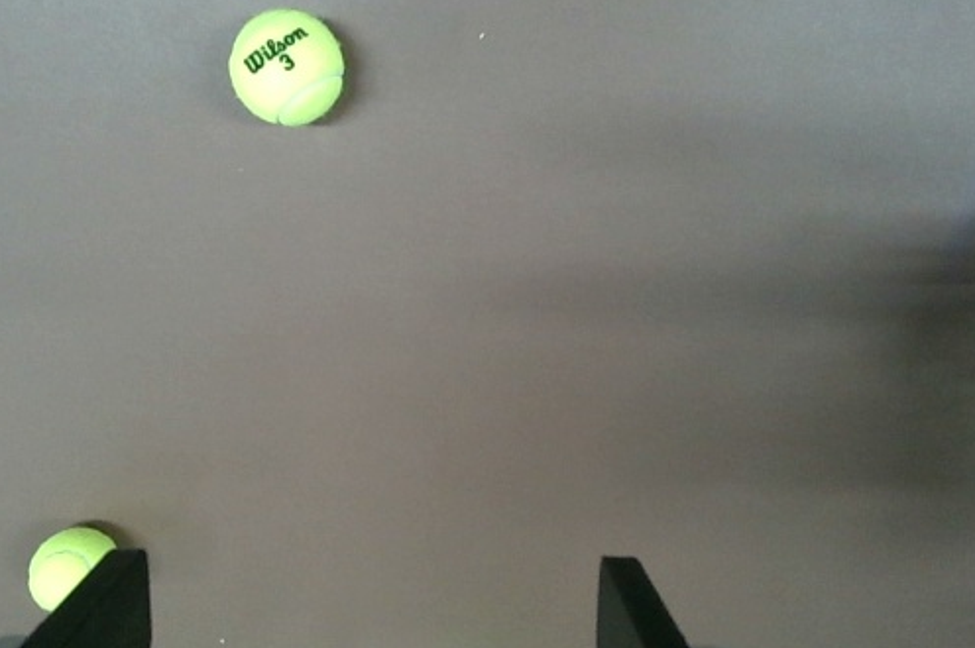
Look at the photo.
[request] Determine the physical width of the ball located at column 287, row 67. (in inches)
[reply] 2.7
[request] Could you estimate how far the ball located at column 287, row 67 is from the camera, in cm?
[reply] 44.4
